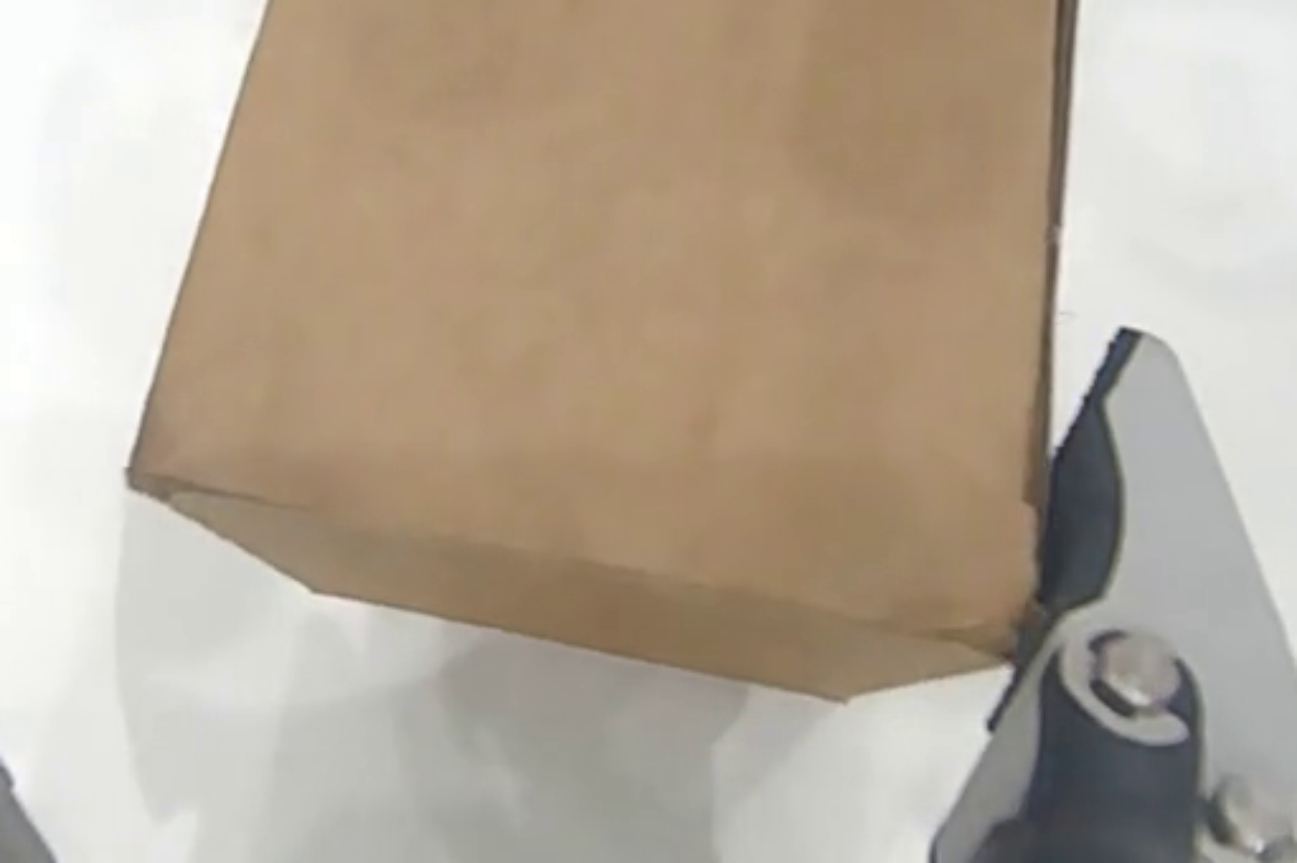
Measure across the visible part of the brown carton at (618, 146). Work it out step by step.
Actual span ≈ 7.2 cm
Opposite edges: (246, 72), (1053, 233)
Span in the image = √((1053 - 246)² + (233 - 72)²) = 823 px
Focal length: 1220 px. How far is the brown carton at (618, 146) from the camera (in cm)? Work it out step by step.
Depth = focal length · actual span / span in the image = 1220 · 7.2 / 823 = 10.7 cm
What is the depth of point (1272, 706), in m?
0.08
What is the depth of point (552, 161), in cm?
10.2
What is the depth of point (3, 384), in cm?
20.0
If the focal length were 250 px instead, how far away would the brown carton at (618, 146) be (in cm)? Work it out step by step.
Depth = focal length · actual span / span in the image = 250 · 7.2 / 823 = 2.2 cm
